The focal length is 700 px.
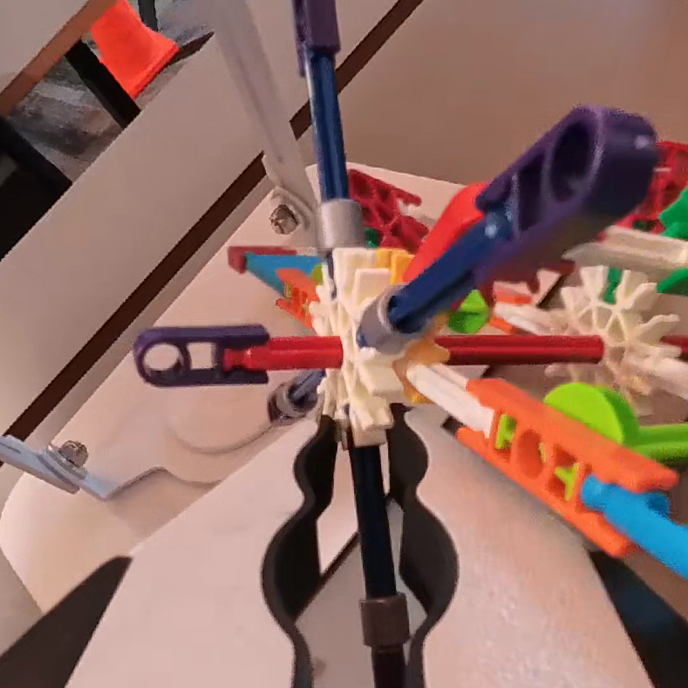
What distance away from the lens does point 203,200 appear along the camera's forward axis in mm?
396

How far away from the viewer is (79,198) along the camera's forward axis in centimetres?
47.9

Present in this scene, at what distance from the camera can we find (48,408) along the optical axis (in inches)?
13.57

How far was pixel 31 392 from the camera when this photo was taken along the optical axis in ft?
1.183

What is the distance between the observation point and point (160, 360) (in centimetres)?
31.8

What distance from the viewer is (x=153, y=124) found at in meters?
0.491

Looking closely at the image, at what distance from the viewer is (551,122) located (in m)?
0.295
